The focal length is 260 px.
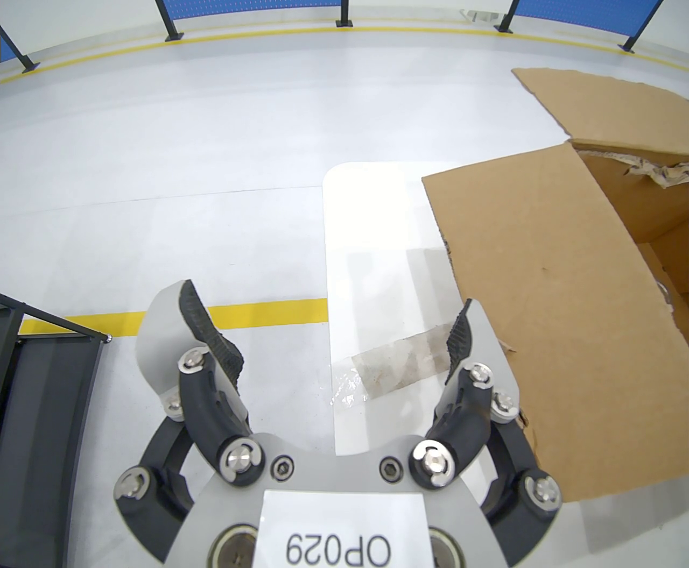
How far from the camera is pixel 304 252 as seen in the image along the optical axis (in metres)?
1.083

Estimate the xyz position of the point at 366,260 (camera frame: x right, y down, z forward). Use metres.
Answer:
(0.042, -0.036, 0.326)

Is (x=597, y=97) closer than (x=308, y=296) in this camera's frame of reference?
Yes

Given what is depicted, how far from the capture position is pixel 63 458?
2.381 ft

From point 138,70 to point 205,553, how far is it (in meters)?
2.766

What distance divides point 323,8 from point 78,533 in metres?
3.614

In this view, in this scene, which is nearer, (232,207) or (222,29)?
(232,207)

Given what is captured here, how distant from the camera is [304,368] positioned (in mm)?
889

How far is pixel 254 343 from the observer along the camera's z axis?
0.926 m

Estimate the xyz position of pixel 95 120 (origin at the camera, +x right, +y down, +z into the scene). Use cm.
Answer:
(-149.7, -106.1, 148.6)

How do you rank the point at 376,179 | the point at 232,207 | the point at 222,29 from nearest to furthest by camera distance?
the point at 376,179 → the point at 232,207 → the point at 222,29

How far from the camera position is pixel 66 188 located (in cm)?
124.9

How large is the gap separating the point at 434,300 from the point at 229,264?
0.944 meters

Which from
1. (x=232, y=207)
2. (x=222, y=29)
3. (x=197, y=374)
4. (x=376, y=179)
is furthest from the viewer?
(x=222, y=29)

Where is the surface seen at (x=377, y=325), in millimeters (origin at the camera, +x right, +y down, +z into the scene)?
(49, 40, 291)

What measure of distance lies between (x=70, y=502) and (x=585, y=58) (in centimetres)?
418.3

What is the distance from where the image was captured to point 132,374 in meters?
0.889

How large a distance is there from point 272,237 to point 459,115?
135.0cm

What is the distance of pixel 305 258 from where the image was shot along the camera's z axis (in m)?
1.070

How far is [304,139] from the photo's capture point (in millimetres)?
1385

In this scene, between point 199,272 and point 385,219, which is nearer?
point 385,219

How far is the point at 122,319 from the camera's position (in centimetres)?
97.1

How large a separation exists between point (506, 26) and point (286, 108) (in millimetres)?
2241
